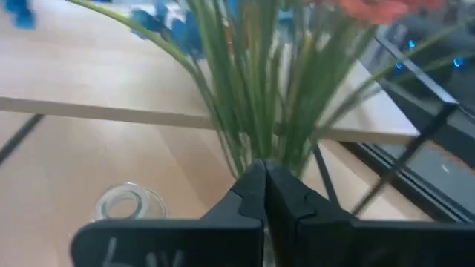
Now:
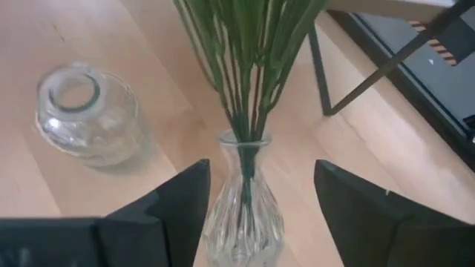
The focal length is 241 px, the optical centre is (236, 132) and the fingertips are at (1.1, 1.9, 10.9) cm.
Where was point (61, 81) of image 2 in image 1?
[113, 197]
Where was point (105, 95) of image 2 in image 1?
[145, 210]
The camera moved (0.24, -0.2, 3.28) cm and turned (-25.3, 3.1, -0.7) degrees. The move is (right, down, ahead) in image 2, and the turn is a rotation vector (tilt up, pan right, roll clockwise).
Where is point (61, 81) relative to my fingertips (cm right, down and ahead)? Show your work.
Match in image 1: (113, 197)
Lens distortion: small
Without the rotation = (113, 197) rotated by (25.3, -3.1, 0.7) degrees = (98, 87)
Parallax in x = 98 - 61 = 37 px
Pixels from centre = 98 - 236 = -138 px
Depth = (focal length · move right - pixels from centre · move ahead) / parallax = (241 · 0.24 - (-138) · 3.28) / 37 = (57.84 - (-452.64)) / 37 = 510.48 / 37 = 13.8 cm
Right of the camera ≈ -10.2 cm
Down from the camera ≈ -2.9 cm
From the fingertips = (right, down, depth) - fingertips = (-10.2, -2.9, 13.8) - (1.1, 1.9, 10.9) = (-11.3, -4.8, 2.9) cm
Between the fingers? no
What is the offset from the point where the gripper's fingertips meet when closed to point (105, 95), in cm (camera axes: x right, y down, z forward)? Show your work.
Match in image 1: (145, 210)
Lens distortion: small
Without the rotation = (145, 210) rotated by (25.3, -3.1, 0.7) degrees = (133, 100)
Parallax in x = 133 - 105 = 28 px
Pixels from centre = 133 - 236 = -103 px
Depth = (focal length · move right - pixels from centre · move ahead) / parallax = (241 · 0.24 - (-103) · 3.28) / 28 = (57.84 - (-337.84)) / 28 = 395.68 / 28 = 14.1 cm
Right of the camera = (x - centre x) · depth / focal length = (105 - 236) · 14.1 / 241 = -7.7 cm
Down from the camera = (y - centre y) · depth / focal length = (95 - 132) · 14.1 / 241 = -2.2 cm
From the fingertips = (right, down, depth) - fingertips = (-7.7, -2.2, 14.1) - (1.1, 1.9, 10.9) = (-8.8, -4.1, 3.2) cm
Between the fingers? no
